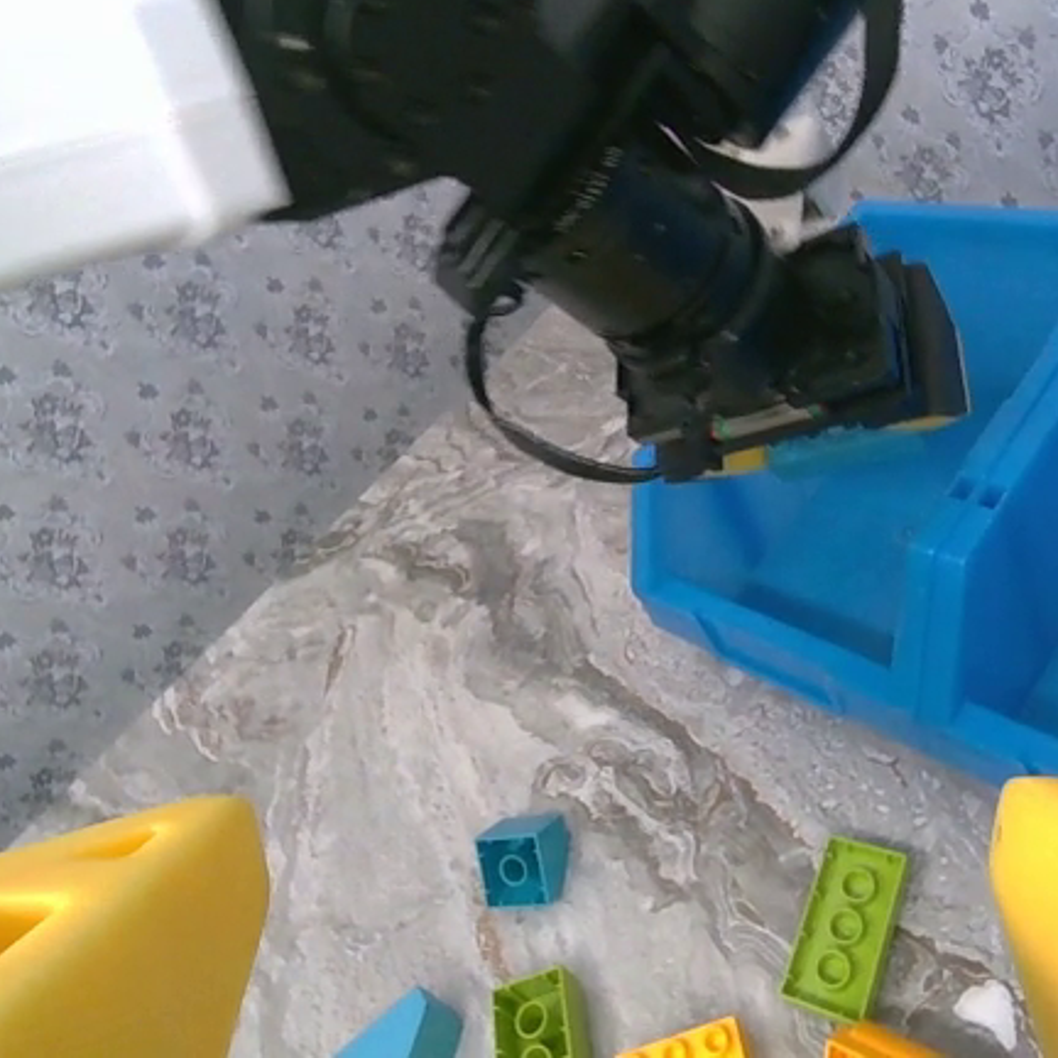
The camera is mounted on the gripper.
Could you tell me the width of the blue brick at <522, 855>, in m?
It measures about 0.038m.
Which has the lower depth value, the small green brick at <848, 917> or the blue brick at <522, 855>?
Going with the small green brick.
